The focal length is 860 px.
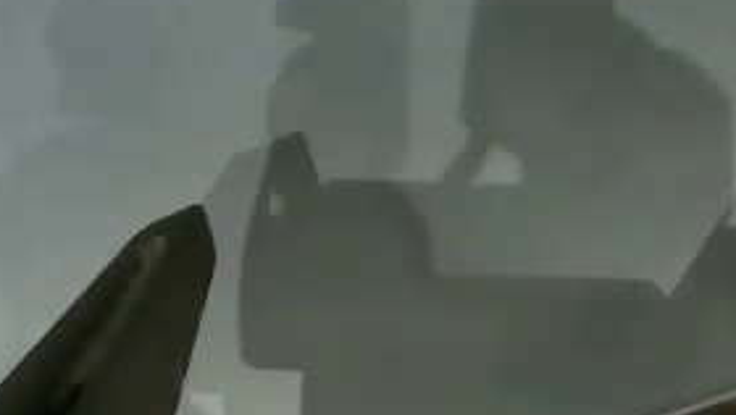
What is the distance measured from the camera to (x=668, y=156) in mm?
160

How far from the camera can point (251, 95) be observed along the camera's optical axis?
18.0cm

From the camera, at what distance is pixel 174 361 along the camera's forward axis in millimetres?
123

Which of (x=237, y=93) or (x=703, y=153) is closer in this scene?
(x=703, y=153)

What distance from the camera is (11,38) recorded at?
19.3 cm

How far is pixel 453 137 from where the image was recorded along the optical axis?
17.0 centimetres

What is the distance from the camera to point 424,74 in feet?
0.566

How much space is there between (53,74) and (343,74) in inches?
2.40

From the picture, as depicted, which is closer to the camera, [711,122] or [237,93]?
[711,122]

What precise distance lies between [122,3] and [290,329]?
0.248 feet

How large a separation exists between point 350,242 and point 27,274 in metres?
0.068

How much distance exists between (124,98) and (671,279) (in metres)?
0.116

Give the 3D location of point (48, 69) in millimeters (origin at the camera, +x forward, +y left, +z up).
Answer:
(191, 65, 28)

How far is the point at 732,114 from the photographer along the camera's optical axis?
0.519 feet

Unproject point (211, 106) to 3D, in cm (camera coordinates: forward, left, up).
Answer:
(18.2, 3.1, 2.0)

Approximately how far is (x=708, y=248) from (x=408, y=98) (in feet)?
0.213

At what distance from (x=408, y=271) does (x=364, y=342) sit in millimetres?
17

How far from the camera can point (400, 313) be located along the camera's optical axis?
16.9 cm

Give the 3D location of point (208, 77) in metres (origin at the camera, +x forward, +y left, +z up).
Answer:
(0.183, 0.031, 0.026)

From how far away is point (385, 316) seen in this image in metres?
0.170
